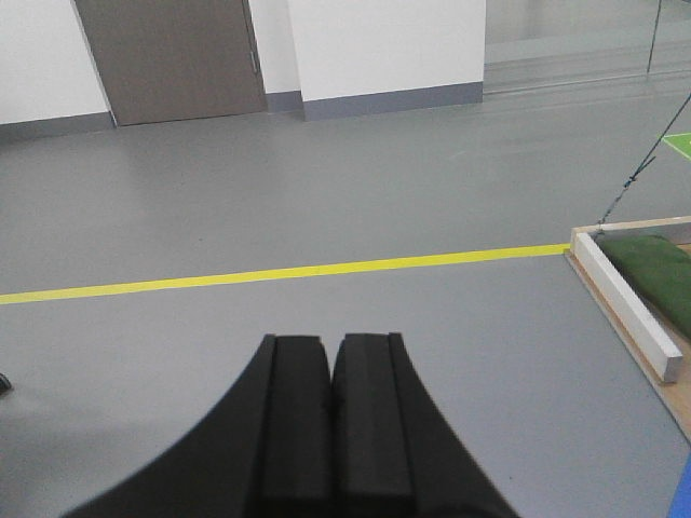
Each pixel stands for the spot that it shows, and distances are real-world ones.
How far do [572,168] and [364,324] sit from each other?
3.763ft

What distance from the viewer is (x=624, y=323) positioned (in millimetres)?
1289

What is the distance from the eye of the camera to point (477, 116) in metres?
2.659

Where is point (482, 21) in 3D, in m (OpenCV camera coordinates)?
(0.738, -1.054, 2.652)

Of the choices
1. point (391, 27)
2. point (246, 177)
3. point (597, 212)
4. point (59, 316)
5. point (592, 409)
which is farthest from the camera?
point (391, 27)

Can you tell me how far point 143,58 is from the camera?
3025 millimetres

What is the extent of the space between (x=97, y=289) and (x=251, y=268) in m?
0.506

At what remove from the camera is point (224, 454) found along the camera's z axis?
9.2 cm

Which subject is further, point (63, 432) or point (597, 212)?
point (597, 212)

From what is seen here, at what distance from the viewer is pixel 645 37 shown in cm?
280.4

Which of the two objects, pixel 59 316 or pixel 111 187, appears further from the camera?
pixel 111 187

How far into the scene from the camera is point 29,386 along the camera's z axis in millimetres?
1412

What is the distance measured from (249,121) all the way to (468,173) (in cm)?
140.9

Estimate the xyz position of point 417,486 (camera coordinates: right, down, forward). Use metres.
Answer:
(0.014, 0.041, 0.088)

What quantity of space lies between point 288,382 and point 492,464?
3.518ft

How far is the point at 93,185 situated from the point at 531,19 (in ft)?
7.634

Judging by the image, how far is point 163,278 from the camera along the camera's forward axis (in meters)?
1.776

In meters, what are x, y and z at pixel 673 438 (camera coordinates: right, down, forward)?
(0.665, 0.399, 1.046)

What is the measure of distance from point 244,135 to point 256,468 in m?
2.862

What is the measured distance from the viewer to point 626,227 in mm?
1526

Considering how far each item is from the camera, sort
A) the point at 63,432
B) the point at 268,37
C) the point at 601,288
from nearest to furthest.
the point at 63,432, the point at 601,288, the point at 268,37

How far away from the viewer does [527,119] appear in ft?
8.324

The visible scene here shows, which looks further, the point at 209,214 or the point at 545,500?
the point at 209,214
